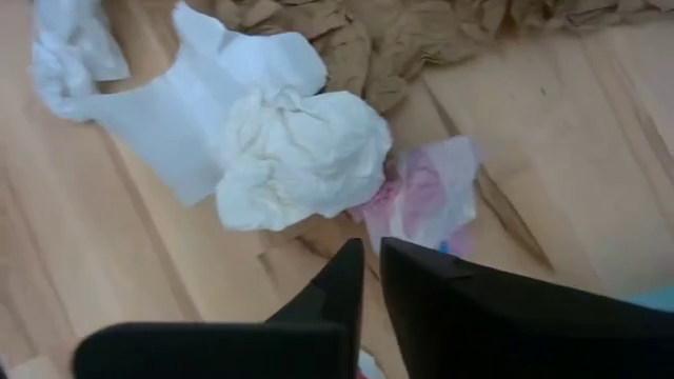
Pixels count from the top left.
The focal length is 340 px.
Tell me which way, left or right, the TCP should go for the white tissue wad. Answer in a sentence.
In the photo, the white tissue wad is found to the left of the gripper.

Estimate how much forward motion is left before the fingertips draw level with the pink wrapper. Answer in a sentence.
Along where the gripper points, the separation between its tips and the pink wrapper is 3.4 cm.

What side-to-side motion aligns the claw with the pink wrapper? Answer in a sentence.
The left-right offset of the pink wrapper with respect to the end effector is 2.6 cm right.

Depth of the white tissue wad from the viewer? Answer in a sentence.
Relative to the camera, the white tissue wad sits at a depth of 12.2 cm.

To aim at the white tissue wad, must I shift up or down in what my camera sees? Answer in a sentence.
To aim directly at the white tissue wad, the end effector must shift, in its own camera frame, up.

